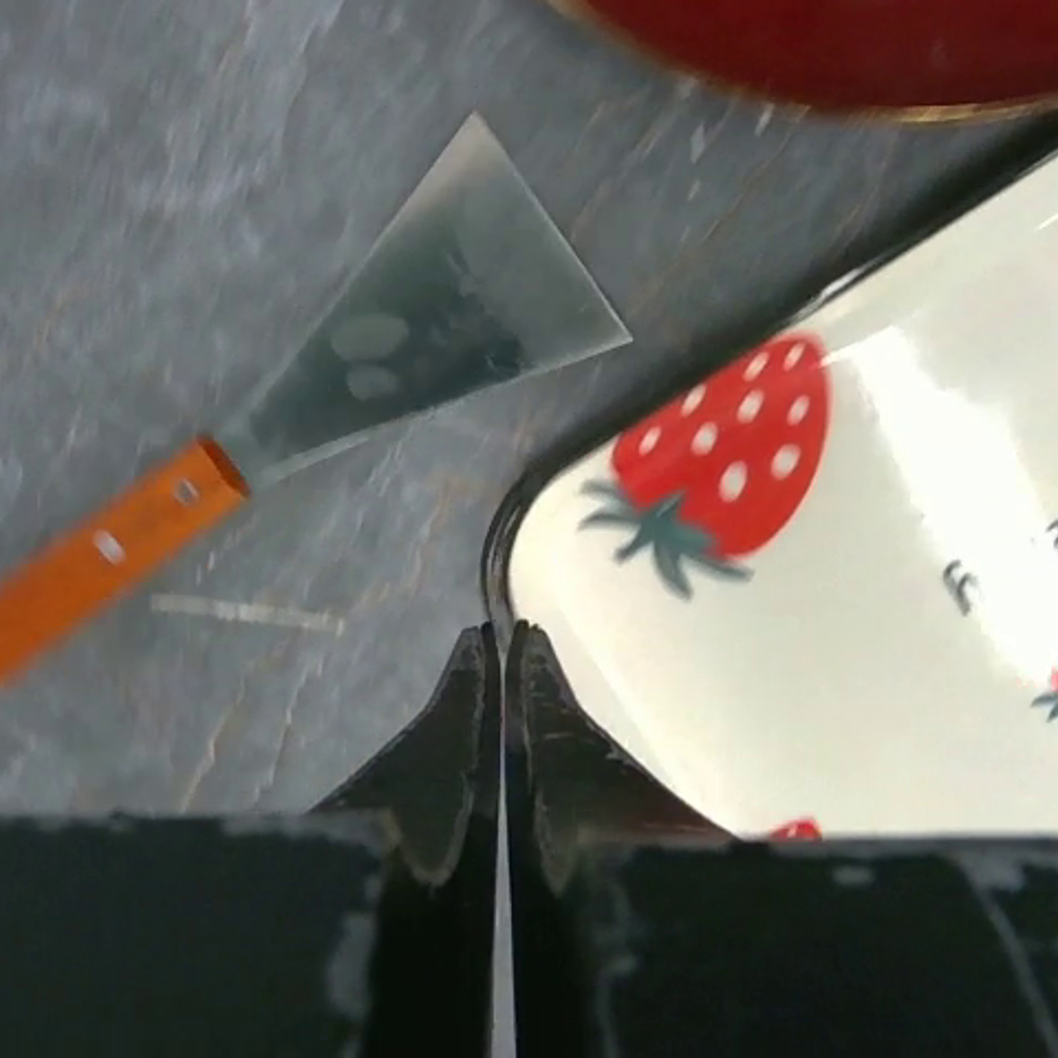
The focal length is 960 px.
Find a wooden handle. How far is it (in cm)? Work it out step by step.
Position in the image: (80, 574)
Edges: (65, 535), (113, 601)
Span in pixels = sqrt((113 - 65)^2 + (601 - 535)^2) = 82 px
Real span: about 2.8 cm
Depth = focal length * real span / span in pixels = 960 * 2.8 / 82 = 32.8 cm
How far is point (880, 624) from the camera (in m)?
0.297
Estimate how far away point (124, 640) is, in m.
0.336
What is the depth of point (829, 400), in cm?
28.7
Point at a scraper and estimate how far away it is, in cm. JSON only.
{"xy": [468, 309], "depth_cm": 30.0}
